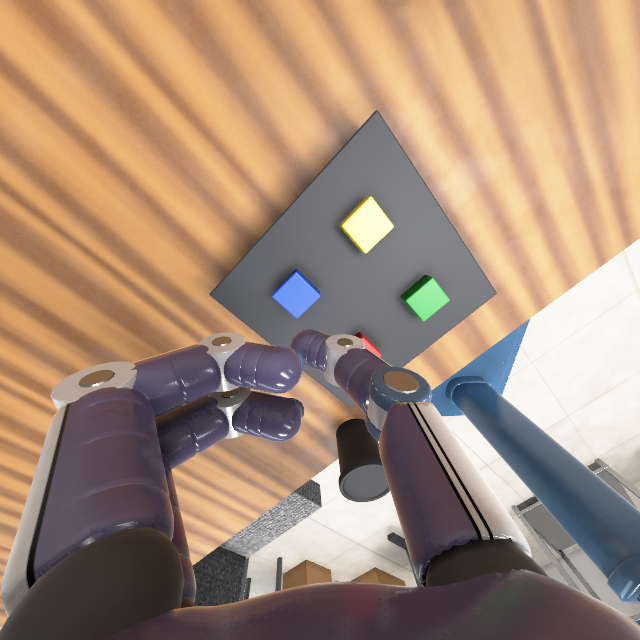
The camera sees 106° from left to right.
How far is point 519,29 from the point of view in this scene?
0.753ft

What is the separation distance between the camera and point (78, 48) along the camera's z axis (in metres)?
0.210

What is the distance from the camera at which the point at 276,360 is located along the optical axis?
0.258ft

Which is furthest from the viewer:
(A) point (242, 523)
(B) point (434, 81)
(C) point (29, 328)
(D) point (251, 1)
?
(A) point (242, 523)

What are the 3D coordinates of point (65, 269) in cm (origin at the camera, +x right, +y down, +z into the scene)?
(-29.6, -5.9, 27.8)

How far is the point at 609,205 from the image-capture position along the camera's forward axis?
0.989 feet

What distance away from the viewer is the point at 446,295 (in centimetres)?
26.8

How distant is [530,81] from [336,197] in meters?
0.236

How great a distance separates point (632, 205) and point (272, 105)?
0.455 meters

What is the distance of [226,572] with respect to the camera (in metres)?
0.851

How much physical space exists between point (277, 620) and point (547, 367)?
190.5cm

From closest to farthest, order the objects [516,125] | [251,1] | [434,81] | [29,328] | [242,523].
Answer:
[251,1] < [434,81] < [516,125] < [29,328] < [242,523]

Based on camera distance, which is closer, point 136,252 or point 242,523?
point 136,252

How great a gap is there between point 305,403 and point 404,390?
32.9cm

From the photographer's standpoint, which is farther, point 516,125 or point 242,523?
point 242,523

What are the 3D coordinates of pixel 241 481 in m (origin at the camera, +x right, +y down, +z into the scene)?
(-0.145, 0.298, 0.441)

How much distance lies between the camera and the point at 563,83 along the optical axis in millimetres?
249

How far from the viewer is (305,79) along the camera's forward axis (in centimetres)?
23.0

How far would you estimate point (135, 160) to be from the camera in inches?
9.59

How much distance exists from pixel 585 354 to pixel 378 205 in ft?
6.165

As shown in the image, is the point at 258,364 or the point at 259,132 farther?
the point at 259,132

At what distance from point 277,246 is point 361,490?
1.142ft

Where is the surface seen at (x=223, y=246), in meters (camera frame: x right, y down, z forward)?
(-0.114, -0.087, 0.282)
